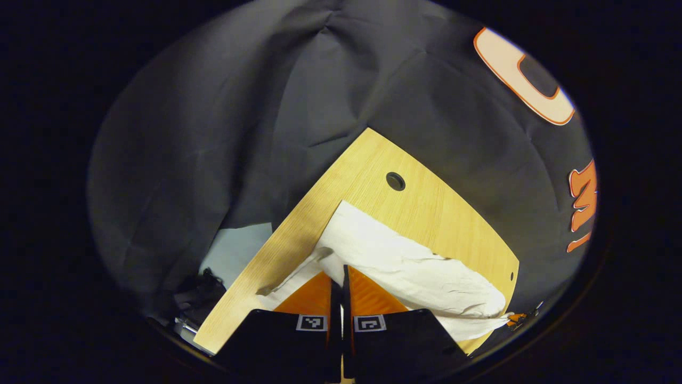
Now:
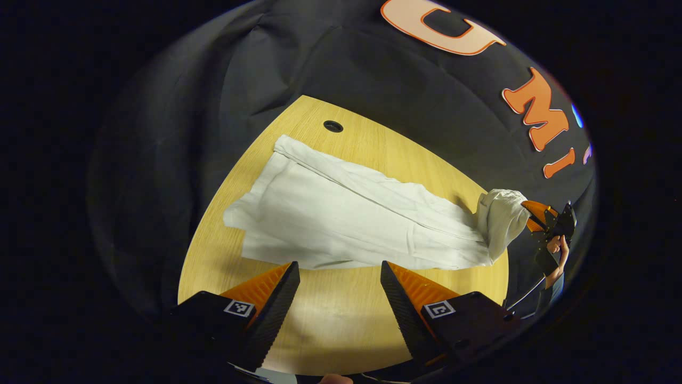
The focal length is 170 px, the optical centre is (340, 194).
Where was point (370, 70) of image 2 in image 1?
[453, 121]
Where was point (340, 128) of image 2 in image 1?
[402, 184]
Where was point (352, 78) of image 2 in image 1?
[431, 125]
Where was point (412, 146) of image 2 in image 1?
[466, 209]
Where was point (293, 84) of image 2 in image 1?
[363, 116]
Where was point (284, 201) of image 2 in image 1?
hidden
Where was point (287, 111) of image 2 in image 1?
[350, 151]
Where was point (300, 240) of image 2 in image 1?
hidden
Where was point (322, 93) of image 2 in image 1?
[390, 130]
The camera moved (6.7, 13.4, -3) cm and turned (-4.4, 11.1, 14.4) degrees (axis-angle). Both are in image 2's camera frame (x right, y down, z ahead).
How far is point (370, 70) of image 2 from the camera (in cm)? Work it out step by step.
Match in image 1: (453, 121)
Lens distortion: too large to triangulate
Depth ≈ 37.6 cm
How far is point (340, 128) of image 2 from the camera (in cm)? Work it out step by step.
Match in image 1: (402, 184)
Lens distortion: too large to triangulate
Depth ≈ 49.3 cm
